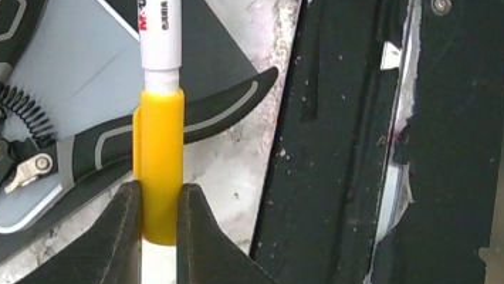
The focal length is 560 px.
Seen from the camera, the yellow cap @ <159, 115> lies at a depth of 13 centimeters.
